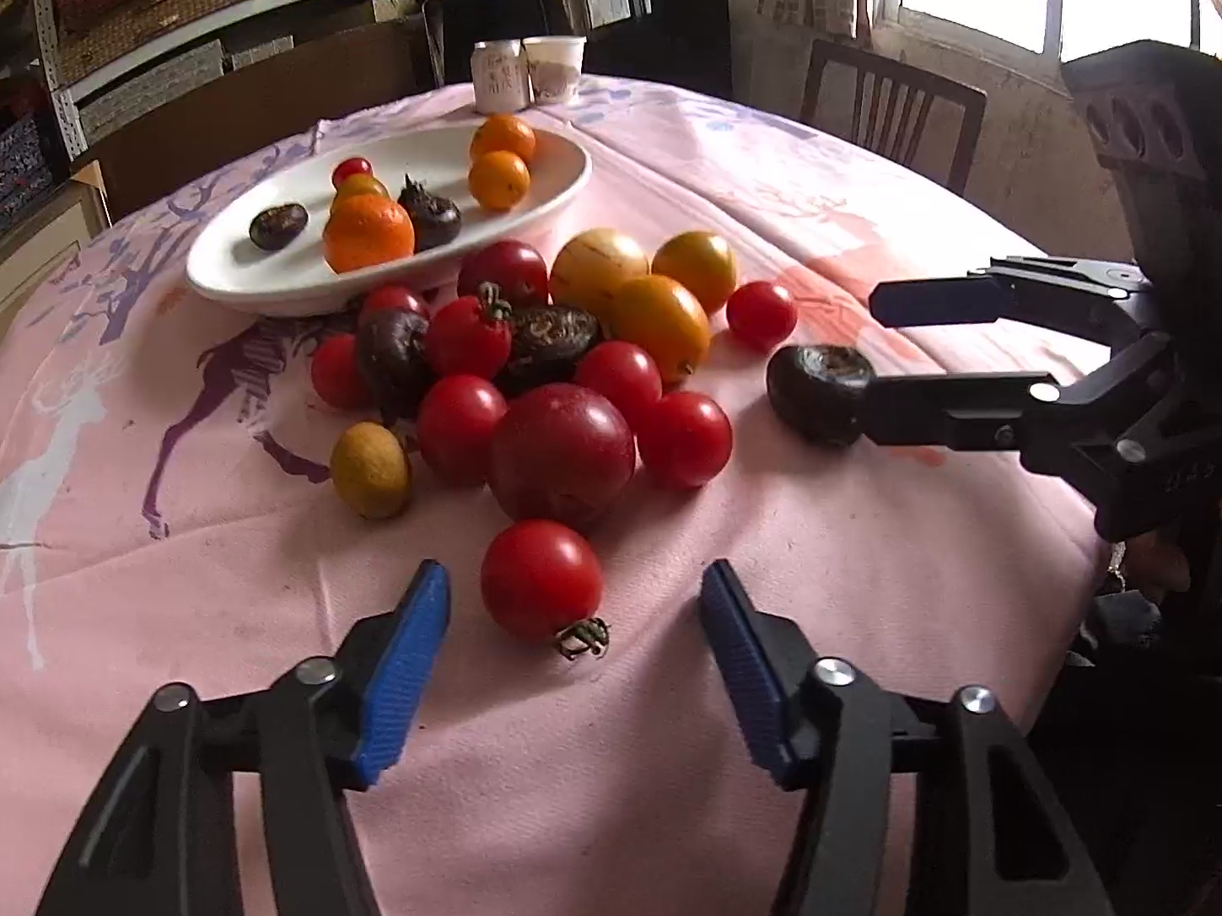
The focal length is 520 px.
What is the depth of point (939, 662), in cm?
10.0
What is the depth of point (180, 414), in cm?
19.5
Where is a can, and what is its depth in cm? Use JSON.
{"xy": [498, 63], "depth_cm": 46.3}
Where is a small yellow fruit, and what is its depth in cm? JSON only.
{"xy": [372, 475], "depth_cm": 14.1}
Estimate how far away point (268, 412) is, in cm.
19.2
